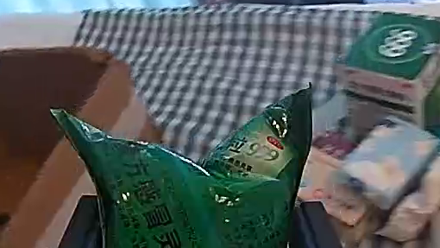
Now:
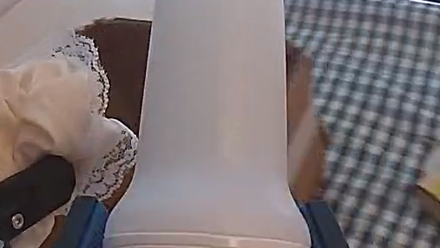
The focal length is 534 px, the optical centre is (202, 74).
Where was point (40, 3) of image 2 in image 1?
out of view
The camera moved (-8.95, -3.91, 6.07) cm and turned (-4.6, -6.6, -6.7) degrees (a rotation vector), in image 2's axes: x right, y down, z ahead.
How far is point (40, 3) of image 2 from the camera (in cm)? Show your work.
Match in image 1: out of view, so can't triangulate
Depth: about 85.5 cm
